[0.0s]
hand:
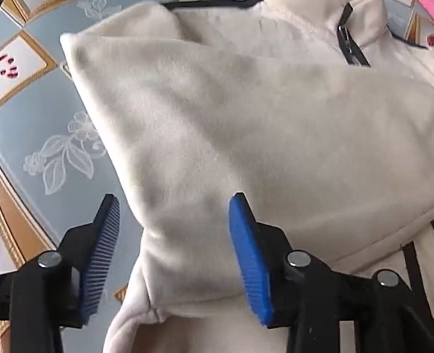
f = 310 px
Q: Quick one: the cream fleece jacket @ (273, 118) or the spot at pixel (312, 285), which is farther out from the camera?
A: the cream fleece jacket @ (273, 118)
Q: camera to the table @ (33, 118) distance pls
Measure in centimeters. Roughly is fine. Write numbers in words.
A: seventeen centimetres
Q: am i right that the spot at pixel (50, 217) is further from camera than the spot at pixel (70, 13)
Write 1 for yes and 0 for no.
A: 0
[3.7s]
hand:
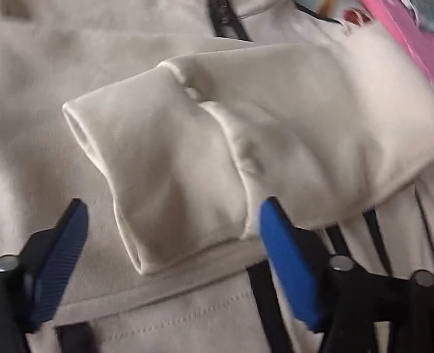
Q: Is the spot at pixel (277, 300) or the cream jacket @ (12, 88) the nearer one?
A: the cream jacket @ (12, 88)
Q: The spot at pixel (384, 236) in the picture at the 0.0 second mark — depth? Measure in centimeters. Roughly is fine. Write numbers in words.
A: eighteen centimetres
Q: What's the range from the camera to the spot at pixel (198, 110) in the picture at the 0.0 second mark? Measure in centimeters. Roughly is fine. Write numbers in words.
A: nineteen centimetres
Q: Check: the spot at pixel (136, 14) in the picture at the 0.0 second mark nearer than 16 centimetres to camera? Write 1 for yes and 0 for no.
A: 0
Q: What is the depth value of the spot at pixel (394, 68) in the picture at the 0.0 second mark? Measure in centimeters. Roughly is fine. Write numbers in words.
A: thirty-one centimetres
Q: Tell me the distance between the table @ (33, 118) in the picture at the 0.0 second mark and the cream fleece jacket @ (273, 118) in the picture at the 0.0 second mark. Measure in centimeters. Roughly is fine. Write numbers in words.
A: sixteen centimetres
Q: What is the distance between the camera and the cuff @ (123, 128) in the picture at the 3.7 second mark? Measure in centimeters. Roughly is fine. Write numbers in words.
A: fifteen centimetres
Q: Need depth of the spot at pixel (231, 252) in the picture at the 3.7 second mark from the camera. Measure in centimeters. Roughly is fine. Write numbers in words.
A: seventeen centimetres
